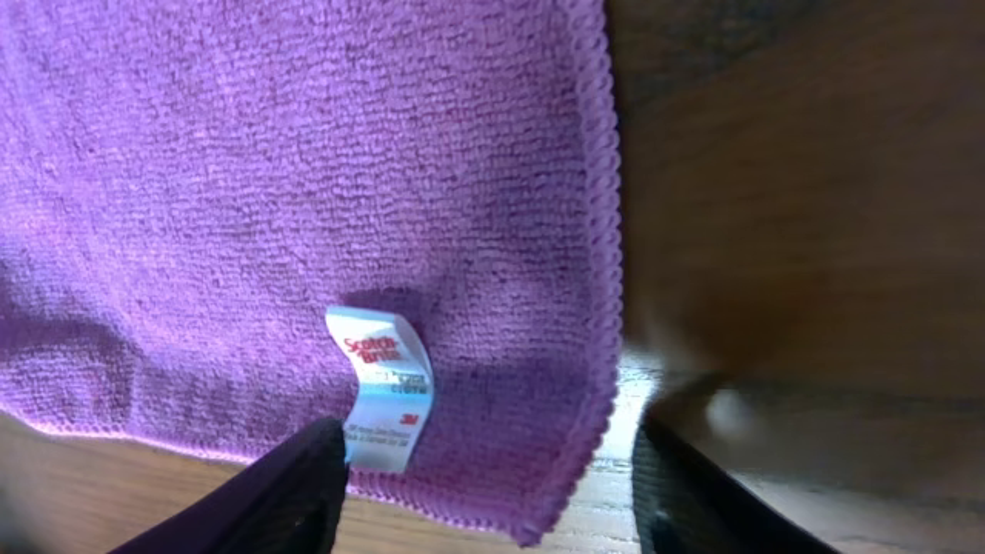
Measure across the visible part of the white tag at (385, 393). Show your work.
Real size ≈ 3.4 cm
Endpoints: (373, 311), (398, 472)
Size in the image = √((398 − 373)² + (472 − 311)²) = 163 px
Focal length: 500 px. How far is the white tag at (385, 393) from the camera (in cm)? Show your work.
Depth = focal length × real size / size in the image = 500 × 3.4 / 163 = 10.4 cm
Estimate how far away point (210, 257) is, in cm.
11.7
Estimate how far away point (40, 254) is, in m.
0.15
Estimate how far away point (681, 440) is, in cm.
8.3
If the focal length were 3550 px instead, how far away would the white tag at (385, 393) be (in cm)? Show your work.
Depth = focal length × real size / size in the image = 3550 × 3.4 / 163 = 74.0 cm
